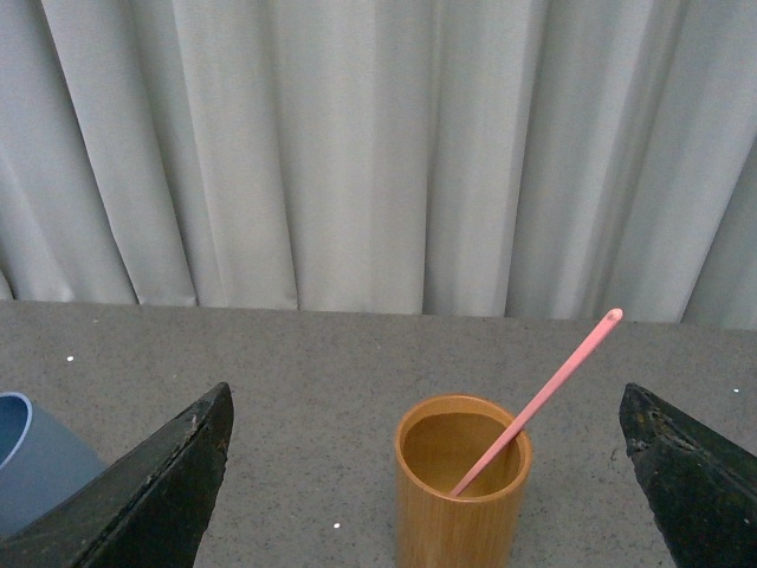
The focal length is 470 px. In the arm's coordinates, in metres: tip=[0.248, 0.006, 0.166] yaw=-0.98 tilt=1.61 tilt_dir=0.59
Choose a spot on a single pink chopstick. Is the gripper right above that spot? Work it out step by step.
Single pink chopstick: at (539, 399)
Spot straight below the gripper: below the image
Gap right in the image ≈ 0.082 m
Gap up in the image ≈ 0.139 m
Image right, in the arm's axes = (cos(yaw), sin(yaw)) = (cos(-0.98), sin(-0.98)) = (0.557, -0.830)
Image up, in the arm's axes = (-sin(yaw), cos(yaw)) = (0.830, 0.557)
Move = gap right × image right + gap up × image up = 0.082 × (0.557, -0.830) + 0.139 × (0.830, 0.557) = (0.161, 0.009) m
New position = tip + move = (0.248, 0.006) + (0.161, 0.009) = (0.409, 0.015) m
Length of the move = √(0.161² + 0.009²) = 0.161 m
Lined up (within 0.02 m)? 0.161 ≥ 0.02, so no
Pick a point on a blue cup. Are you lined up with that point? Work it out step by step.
Blue cup: at (37, 468)
Spot straight below the gripper: below the image
Gap right in the image ≈ -0.229 m
Gap up in the image ≈ 0.127 m
Image right, in the arm's axes = (cos(yaw), sin(yaw)) = (cos(-0.98), sin(-0.98)) = (0.557, -0.830)
Image up, in the arm's axes = (-sin(yaw), cos(yaw)) = (0.830, 0.557)
Move = gap right × image right + gap up × image up = -0.229 × (0.557, -0.830) + 0.127 × (0.830, 0.557) = (-0.022, 0.261) m
New position = tip + move = (0.248, 0.006) + (-0.022, 0.261) = (0.226, 0.267) m
Length of the move = √((-0.022)² + 0.261²) = 0.262 m
Lined up (within 0.02 m)? 0.262 ≥ 0.02, so no
